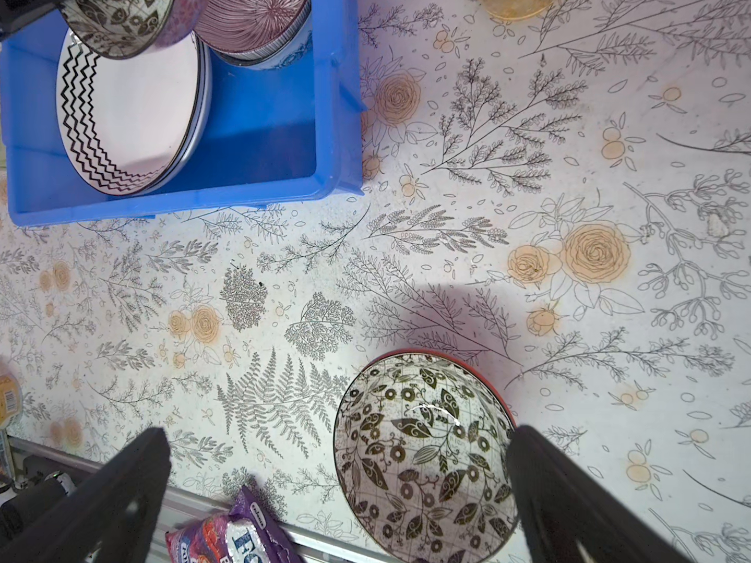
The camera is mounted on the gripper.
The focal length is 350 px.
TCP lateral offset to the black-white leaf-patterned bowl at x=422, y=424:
right by 6.6 cm
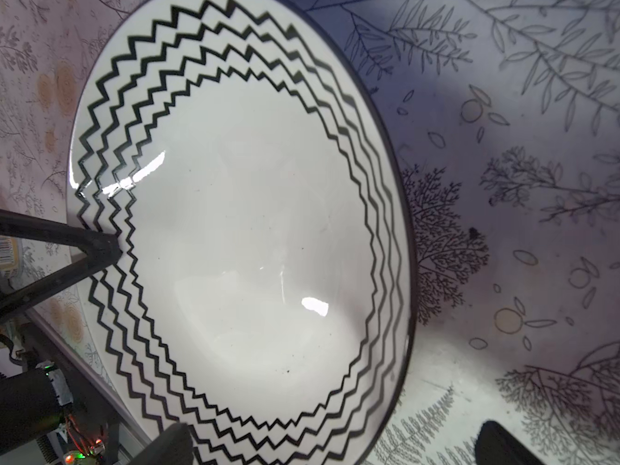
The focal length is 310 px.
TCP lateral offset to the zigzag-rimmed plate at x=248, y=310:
left by 4.6 cm
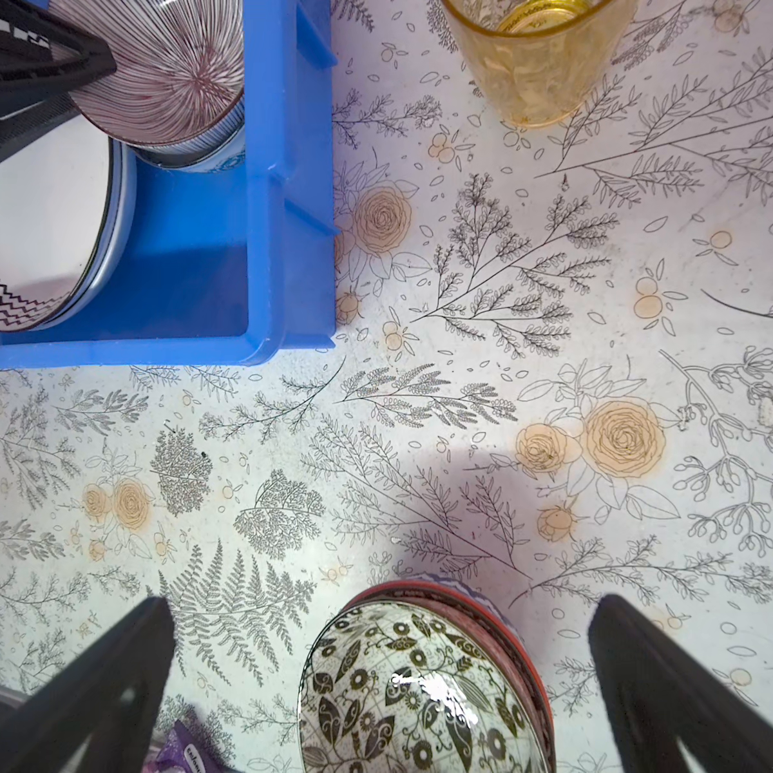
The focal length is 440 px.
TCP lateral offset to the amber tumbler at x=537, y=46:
right by 6.0 cm
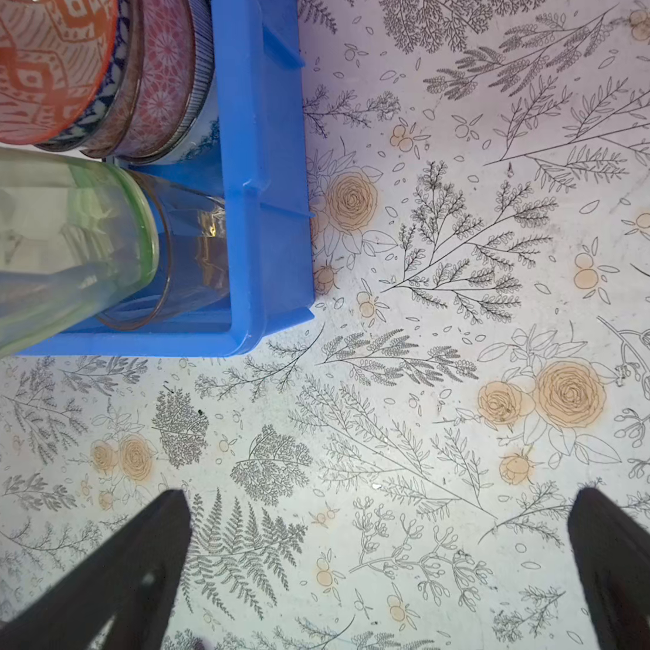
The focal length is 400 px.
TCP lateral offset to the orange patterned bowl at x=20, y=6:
left by 20.2 cm
